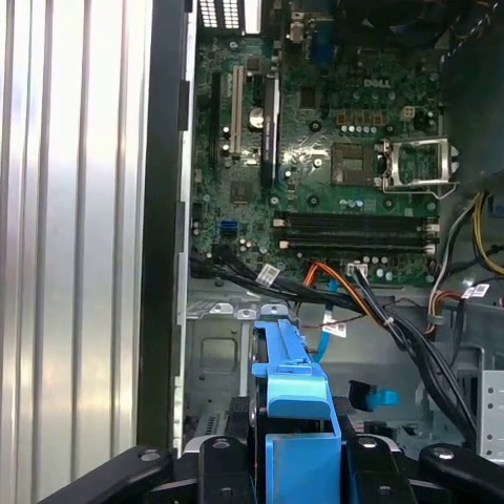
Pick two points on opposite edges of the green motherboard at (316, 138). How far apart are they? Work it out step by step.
Real span ~ 19.9 cm
Edge pixels: (308, 262), (322, 64)
Span in the image = sqrt((322 - 308)**2 + (262 - 64)**2) = 198 px
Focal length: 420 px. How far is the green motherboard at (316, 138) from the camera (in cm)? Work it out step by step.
Depth = focal length * real span / span in the image = 420 * 19.9 / 198 = 42.2 cm
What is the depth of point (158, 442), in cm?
24.7
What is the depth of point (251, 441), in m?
0.125
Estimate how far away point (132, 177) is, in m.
0.427
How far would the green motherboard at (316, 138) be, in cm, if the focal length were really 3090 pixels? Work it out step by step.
Depth = focal length * real span / span in the image = 3090 * 19.9 / 198 = 310.6 cm
